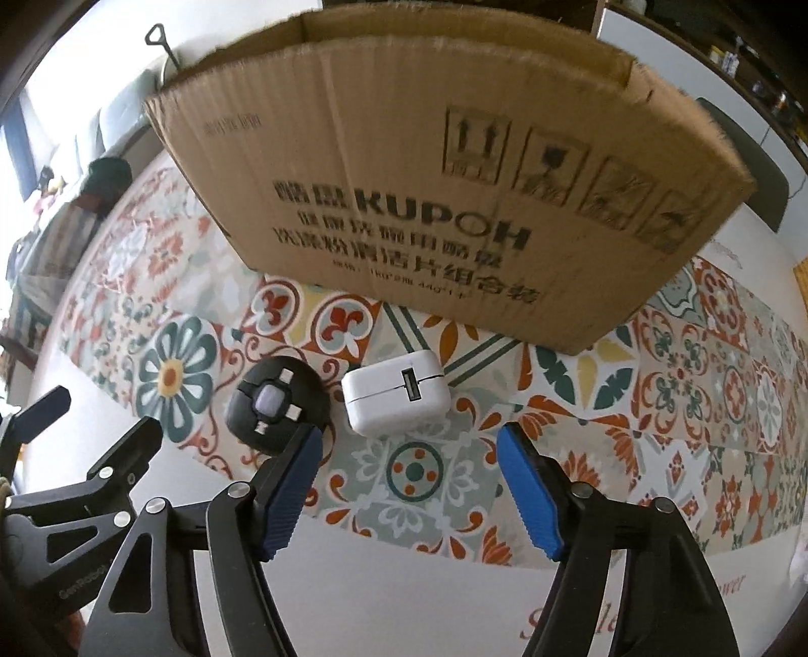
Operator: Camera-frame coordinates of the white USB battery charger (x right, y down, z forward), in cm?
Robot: [-0.4, 1.9, 12.7]
